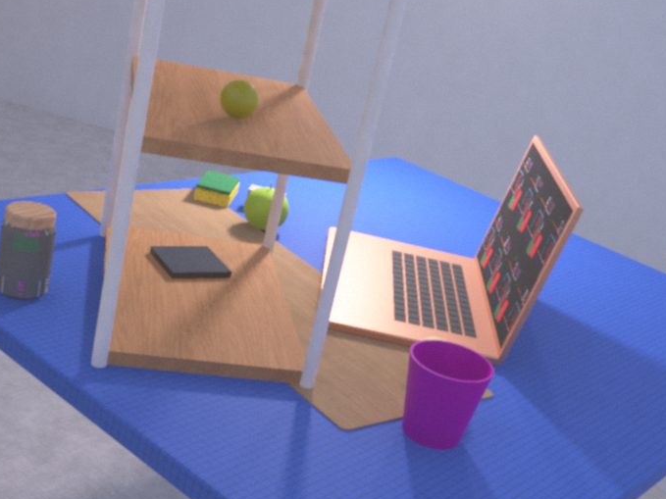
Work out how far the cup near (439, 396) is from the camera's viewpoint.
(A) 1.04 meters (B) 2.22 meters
(A) 1.04 meters
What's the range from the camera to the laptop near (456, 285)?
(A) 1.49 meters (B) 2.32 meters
(A) 1.49 meters
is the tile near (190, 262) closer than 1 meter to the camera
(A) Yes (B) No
(B) No
